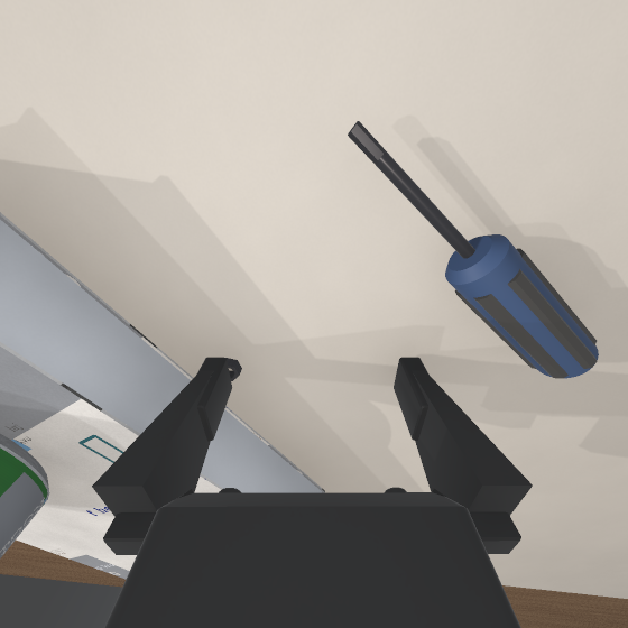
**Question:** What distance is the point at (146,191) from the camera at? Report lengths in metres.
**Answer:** 0.087

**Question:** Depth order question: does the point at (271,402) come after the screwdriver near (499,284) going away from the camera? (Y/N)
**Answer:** Y

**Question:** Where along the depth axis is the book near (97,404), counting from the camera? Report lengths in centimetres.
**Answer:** 9.3

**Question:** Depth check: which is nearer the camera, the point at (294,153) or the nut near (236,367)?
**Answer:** point at (294,153)

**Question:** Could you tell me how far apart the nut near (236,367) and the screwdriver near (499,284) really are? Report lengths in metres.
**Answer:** 0.106

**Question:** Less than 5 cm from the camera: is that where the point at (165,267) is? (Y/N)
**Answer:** N

